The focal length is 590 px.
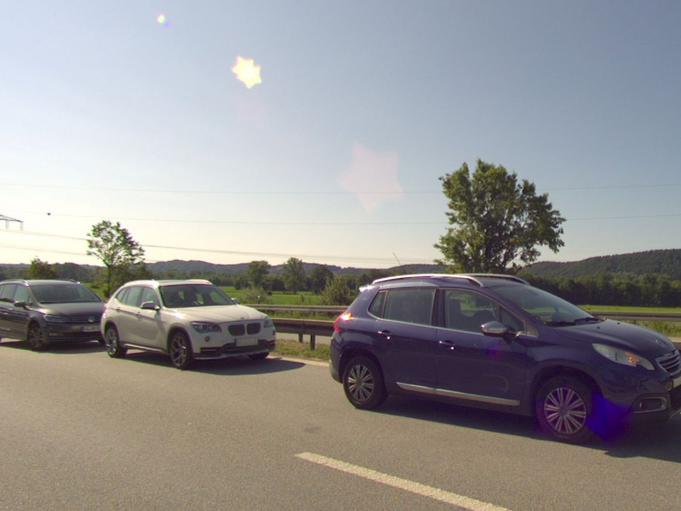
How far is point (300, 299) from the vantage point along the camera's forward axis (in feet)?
138

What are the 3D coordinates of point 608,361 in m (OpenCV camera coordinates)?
(2.31, 0.89, 4.81)

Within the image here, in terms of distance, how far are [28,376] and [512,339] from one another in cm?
852

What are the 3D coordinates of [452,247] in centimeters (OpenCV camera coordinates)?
(563, -42, 2902)

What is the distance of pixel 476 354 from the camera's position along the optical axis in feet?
18.8

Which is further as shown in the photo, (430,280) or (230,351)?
(230,351)

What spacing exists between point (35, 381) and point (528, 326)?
7.89 m

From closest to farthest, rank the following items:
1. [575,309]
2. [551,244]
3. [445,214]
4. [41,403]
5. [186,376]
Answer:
[575,309] → [41,403] → [186,376] → [551,244] → [445,214]

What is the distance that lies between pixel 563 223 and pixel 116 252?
5127 cm

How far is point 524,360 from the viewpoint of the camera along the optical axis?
17.5ft

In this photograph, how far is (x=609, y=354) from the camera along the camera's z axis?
192 inches

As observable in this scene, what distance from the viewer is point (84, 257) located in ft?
216

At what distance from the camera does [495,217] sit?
29.3 meters

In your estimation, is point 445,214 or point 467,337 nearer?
point 467,337

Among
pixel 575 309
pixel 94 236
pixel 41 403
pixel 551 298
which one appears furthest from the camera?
pixel 94 236

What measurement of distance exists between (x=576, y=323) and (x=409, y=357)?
1.83 metres

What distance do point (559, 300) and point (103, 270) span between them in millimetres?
68569

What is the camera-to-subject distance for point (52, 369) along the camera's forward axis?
1131 centimetres

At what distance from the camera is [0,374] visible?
10.8 meters

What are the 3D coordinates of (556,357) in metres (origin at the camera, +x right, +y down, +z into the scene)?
(1.97, 0.90, 5.14)

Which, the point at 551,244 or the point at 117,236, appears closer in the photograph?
the point at 551,244

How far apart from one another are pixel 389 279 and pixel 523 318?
1915 mm

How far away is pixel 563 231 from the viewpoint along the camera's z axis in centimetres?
2954
